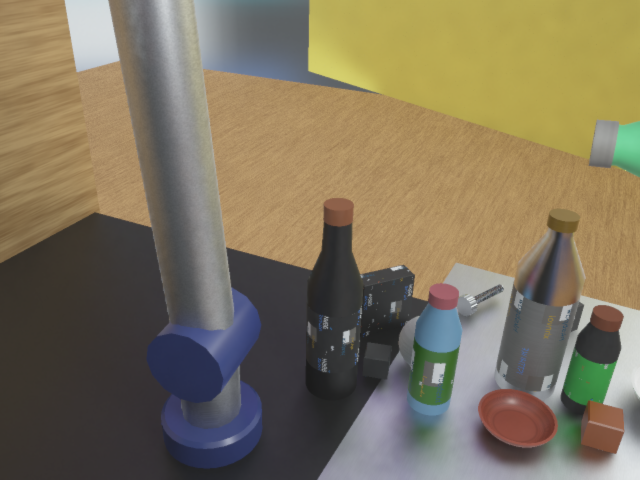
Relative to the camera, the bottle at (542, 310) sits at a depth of 0.630 metres.
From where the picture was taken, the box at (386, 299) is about 0.770 metres away.
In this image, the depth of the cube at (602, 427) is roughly 0.612 metres.
